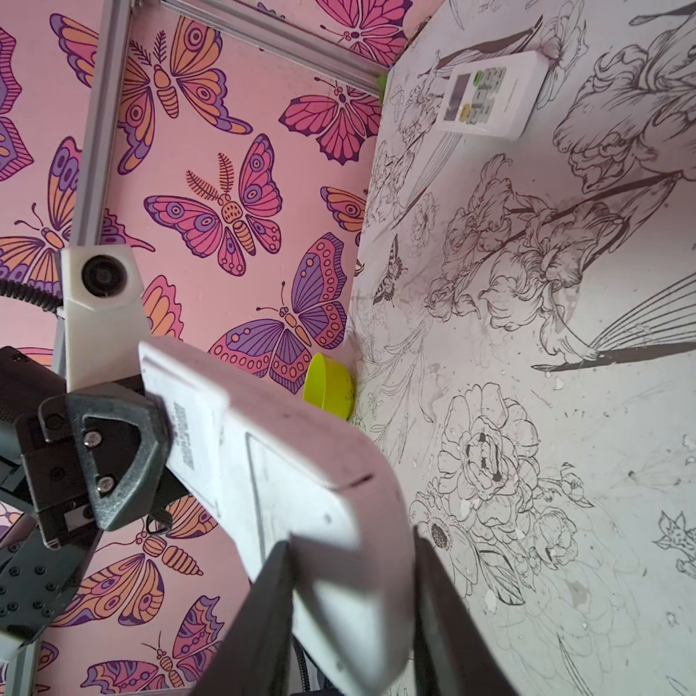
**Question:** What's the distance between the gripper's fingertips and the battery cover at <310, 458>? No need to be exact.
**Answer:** 0.03 m from the fingertips.

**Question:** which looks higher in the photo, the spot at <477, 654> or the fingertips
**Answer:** In the photo, the fingertips appear higher than the spot at <477, 654>.

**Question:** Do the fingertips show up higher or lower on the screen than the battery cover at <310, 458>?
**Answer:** In the image, the fingertips appear lower than the battery cover at <310, 458>.

